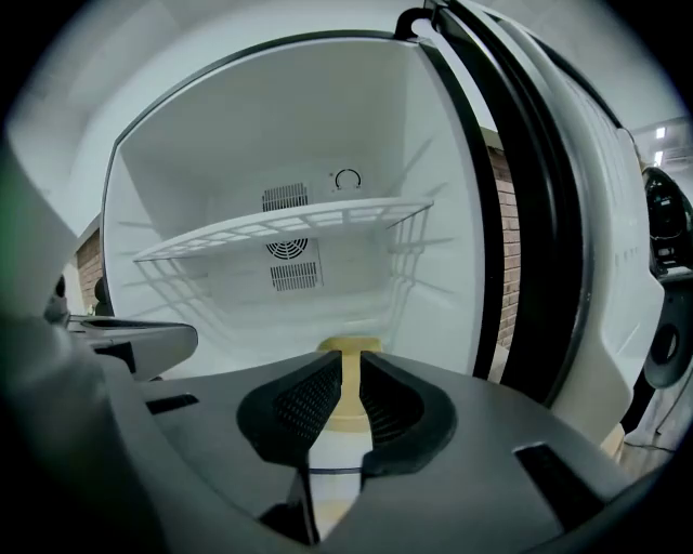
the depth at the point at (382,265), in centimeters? approximately 30.3 cm
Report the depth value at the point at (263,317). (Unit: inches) approximately 12.4 in
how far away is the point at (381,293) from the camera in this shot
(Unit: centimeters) approximately 31.0 cm
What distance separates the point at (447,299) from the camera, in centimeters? approximately 12.3 cm
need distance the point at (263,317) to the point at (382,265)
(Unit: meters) approximately 0.265 m
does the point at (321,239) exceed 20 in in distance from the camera nope
